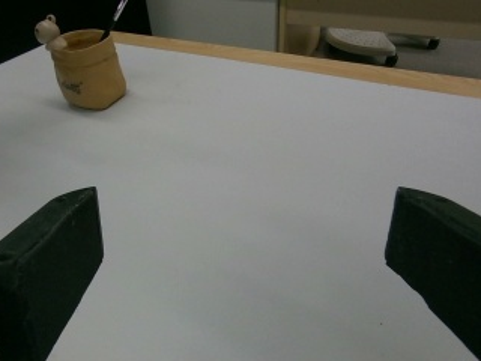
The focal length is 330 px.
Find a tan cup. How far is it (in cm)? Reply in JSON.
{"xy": [89, 77], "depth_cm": 38.3}
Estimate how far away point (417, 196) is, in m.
0.09
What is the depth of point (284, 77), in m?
0.43
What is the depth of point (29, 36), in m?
1.15
